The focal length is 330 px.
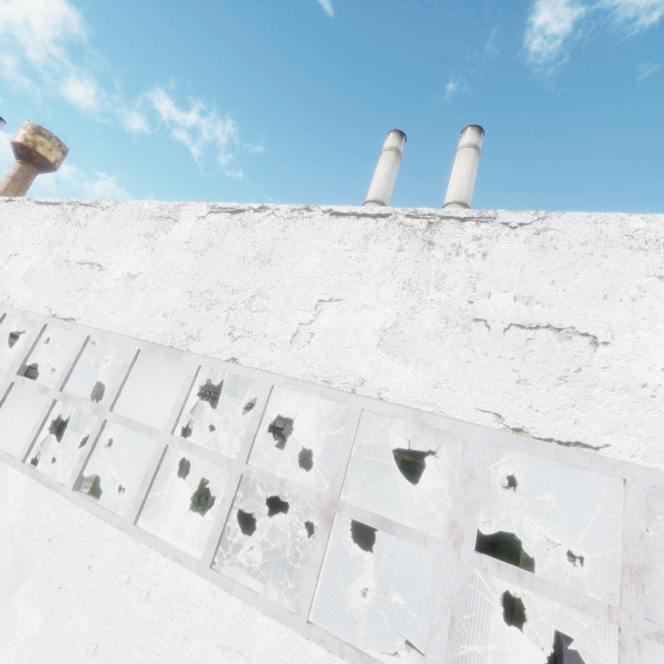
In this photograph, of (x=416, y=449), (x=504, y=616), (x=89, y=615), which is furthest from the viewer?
(x=416, y=449)

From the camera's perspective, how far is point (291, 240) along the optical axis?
17.4 ft

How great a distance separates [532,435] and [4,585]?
23.4 ft

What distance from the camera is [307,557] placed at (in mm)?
9492

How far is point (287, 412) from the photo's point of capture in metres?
21.6

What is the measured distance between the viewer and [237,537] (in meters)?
12.2

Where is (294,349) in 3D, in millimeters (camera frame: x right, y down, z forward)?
(-521, 235, 4566)

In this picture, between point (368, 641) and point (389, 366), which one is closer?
point (389, 366)

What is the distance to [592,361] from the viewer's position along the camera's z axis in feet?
11.3

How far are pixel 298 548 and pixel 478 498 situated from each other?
7.67 metres

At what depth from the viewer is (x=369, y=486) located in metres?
9.71

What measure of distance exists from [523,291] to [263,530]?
46.4 ft

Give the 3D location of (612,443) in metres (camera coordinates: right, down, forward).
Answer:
(2.67, 1.06, 3.16)

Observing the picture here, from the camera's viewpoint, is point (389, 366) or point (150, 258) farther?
point (150, 258)

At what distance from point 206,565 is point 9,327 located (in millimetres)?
15066

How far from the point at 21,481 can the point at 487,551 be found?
19.6 meters

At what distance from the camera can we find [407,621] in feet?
27.4

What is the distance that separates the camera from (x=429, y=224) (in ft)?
15.2

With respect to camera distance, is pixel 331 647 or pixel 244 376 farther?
pixel 244 376

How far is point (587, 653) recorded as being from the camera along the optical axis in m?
7.38

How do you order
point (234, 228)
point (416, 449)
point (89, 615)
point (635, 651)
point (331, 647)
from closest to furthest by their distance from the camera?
point (635, 651) < point (331, 647) < point (89, 615) < point (234, 228) < point (416, 449)

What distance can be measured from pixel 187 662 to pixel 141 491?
1.98 m

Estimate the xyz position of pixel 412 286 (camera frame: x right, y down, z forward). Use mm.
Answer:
(1058, -594, 4367)
